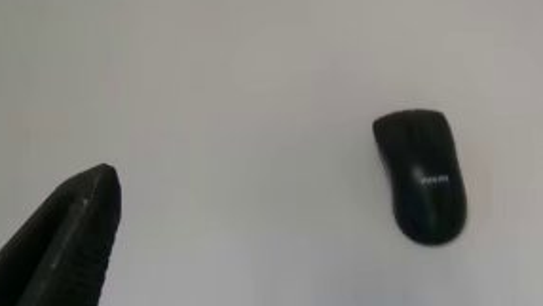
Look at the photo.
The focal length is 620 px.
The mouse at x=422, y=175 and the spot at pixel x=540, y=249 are 10.5 centimeters apart.
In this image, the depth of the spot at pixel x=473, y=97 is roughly 51.6 centimeters.
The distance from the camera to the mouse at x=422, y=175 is 43.9 centimeters.
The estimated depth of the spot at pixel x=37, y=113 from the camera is 51.9 centimeters.
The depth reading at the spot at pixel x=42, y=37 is 56.5 centimeters.
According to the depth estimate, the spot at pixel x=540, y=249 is 44.0 centimeters from the camera.
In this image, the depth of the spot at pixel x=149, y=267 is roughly 44.2 centimeters.
